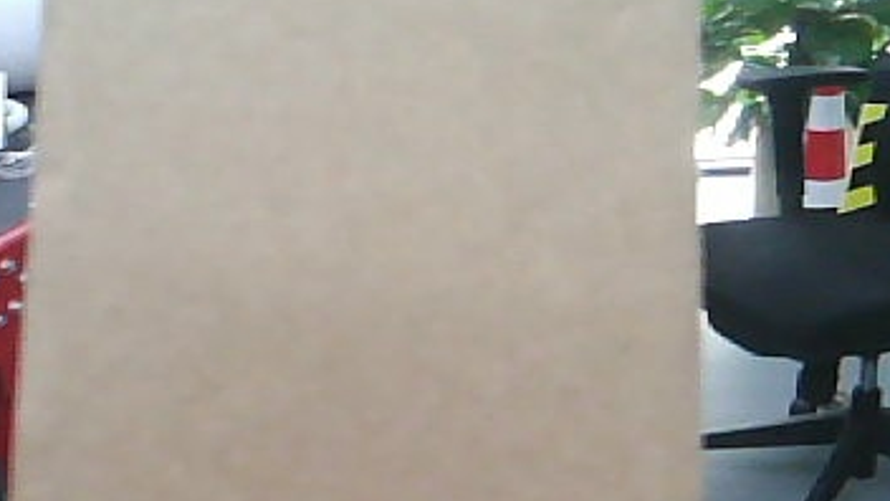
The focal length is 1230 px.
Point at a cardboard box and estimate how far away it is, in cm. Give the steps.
Location: (360, 413)
Edge pixels: (18, 389), (696, 389)
Span in pixels = 696 - 18 = 678 px
Actual span: about 5.0 cm
Distance = focal length * actual span / span in pixels = 1230 * 5.0 / 678 = 9.1 cm
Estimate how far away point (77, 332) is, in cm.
8.3
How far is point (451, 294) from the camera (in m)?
0.082
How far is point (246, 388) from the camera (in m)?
0.083
